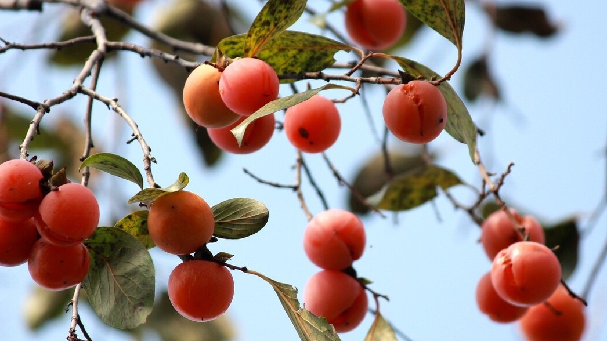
Query: Work out how far the persimmon near (249,137) is from the camera's viewpoint. Measure in cm.
Result: 75.1
Query: How far off is the yellow-green leaf near (290,52) from whoever took this picture, in cm?
Result: 75.8
Query: What's the z-distance of the point at (169,240) from the camera, in cm?
Result: 67.1
Query: what depth is the point at (244,44) at
Measure in cm.
Result: 73.3
Query: depth of the point at (101,303)
Measure in cm.
Result: 68.7
Query: Estimate the distance from the camera to the point at (76,227). Measure in cm.
Result: 64.5
Query: Distance, the point at (76,227) to the yellow-green leaf near (290,52), in cm?
Result: 21.1
